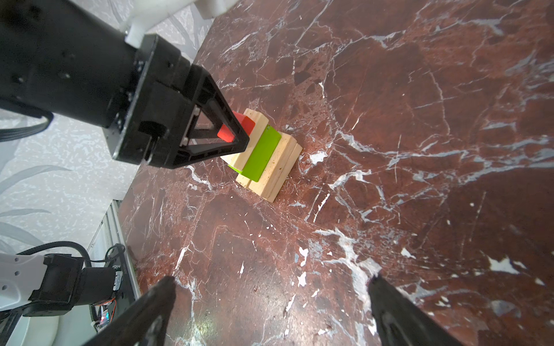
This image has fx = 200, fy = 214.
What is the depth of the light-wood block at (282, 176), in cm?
23.4
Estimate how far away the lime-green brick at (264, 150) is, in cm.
22.5
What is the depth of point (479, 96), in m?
0.157
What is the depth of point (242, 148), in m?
0.189
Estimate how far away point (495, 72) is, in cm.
15.5
